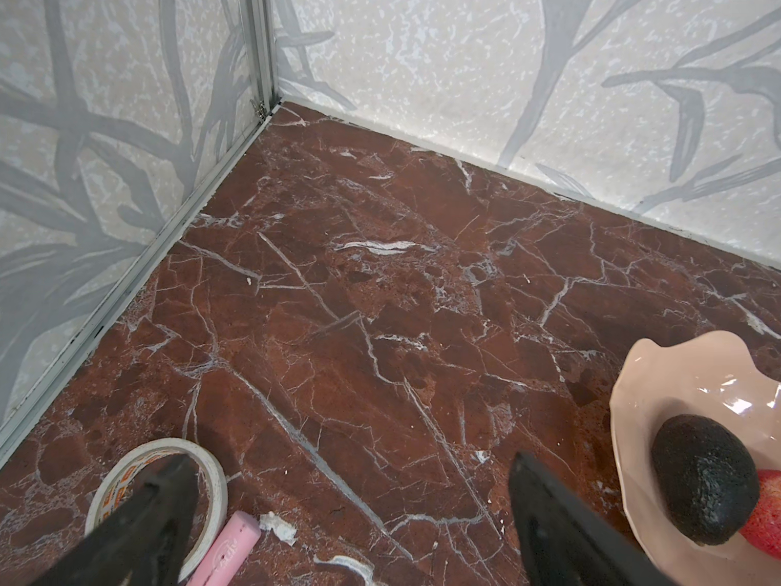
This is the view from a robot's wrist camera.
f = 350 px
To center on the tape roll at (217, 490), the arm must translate left.
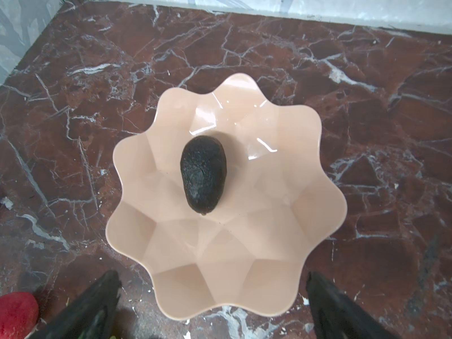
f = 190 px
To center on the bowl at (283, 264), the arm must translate right.
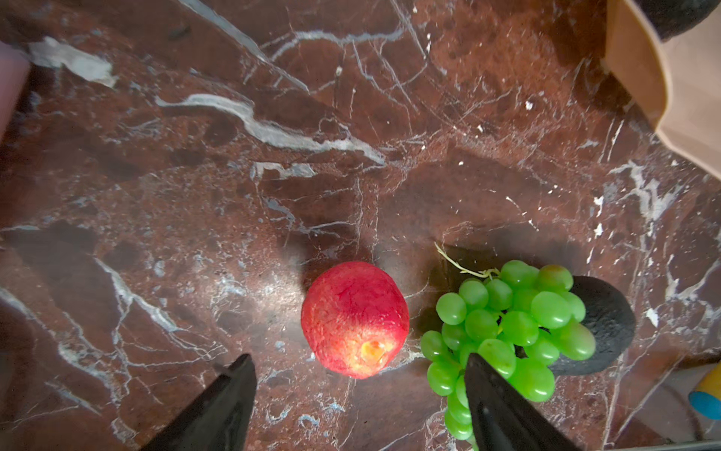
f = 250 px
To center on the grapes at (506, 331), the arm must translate right.
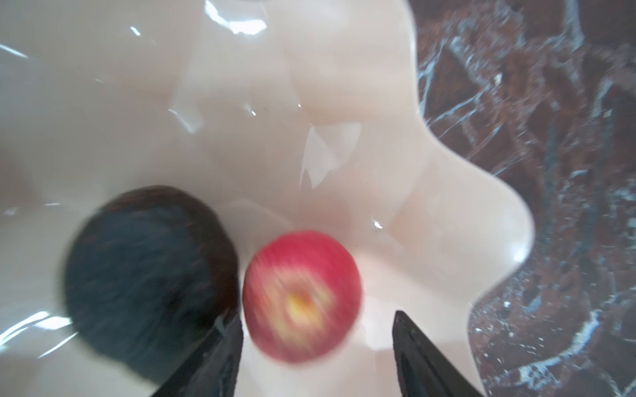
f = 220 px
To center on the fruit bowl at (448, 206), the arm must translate right.
